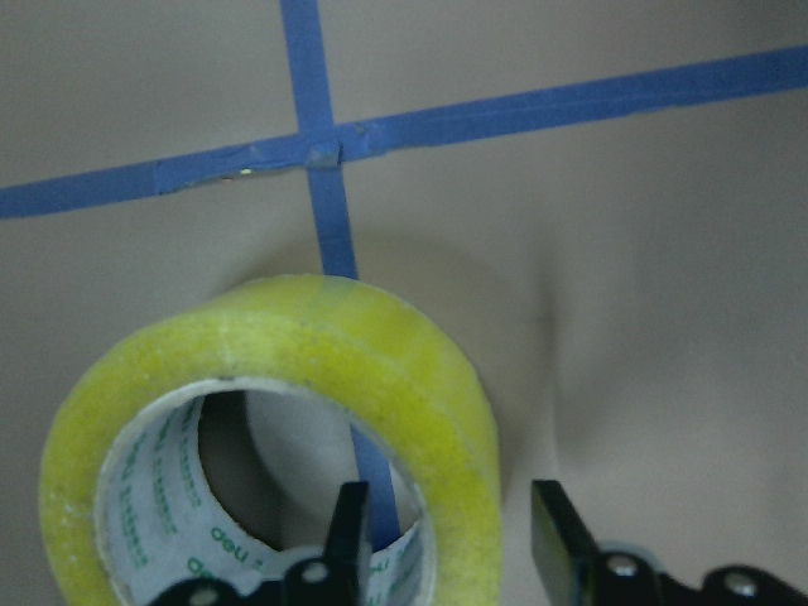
The tape at <135, 523> is positioned to the gripper's left.
